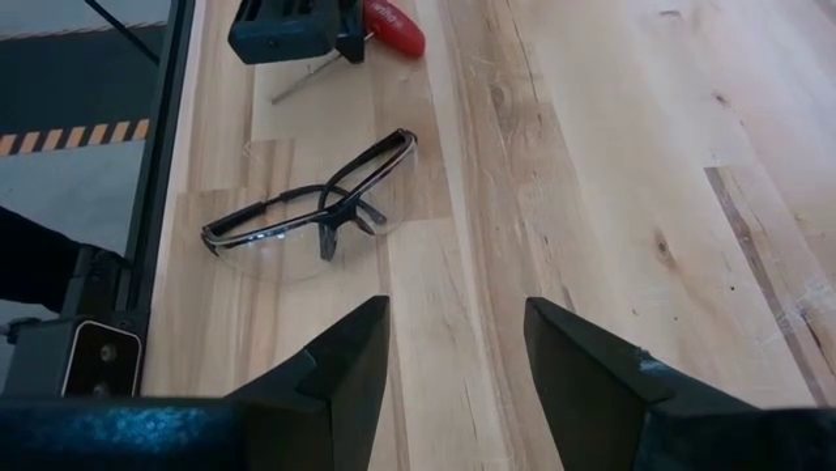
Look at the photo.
finger-to-red handle at x=396, y=30 gap: 11 inches
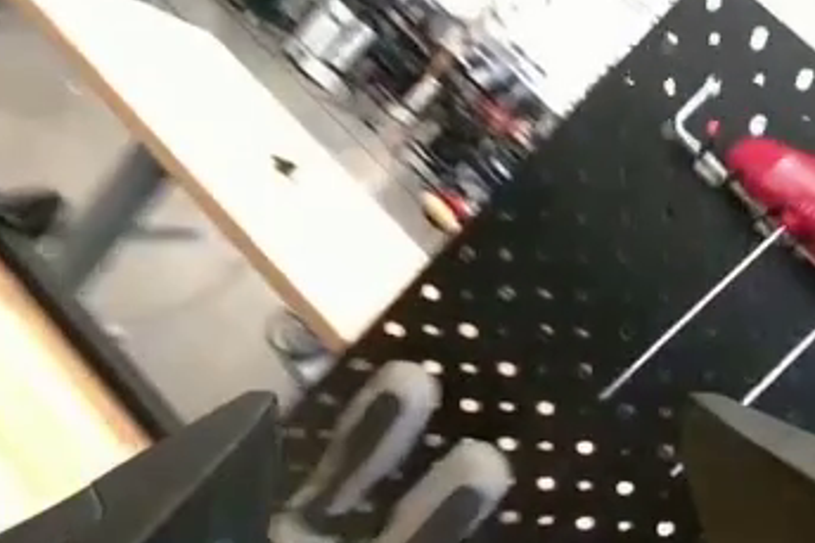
finger-to-board at x=783, y=333 gap: 10 inches
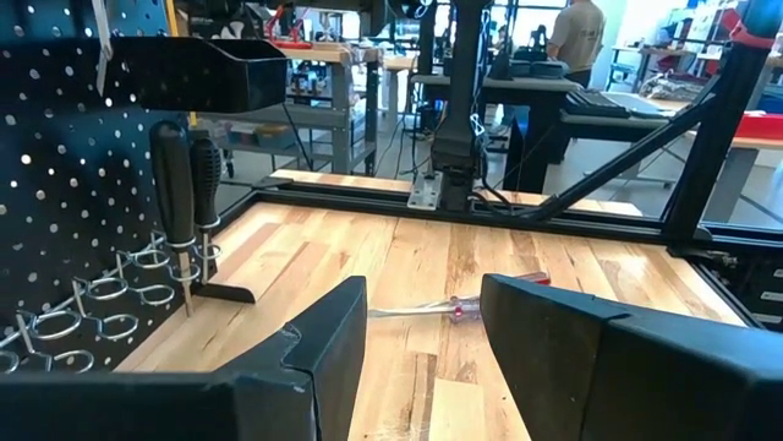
finger-to-black bin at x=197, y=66 gap: 11 inches
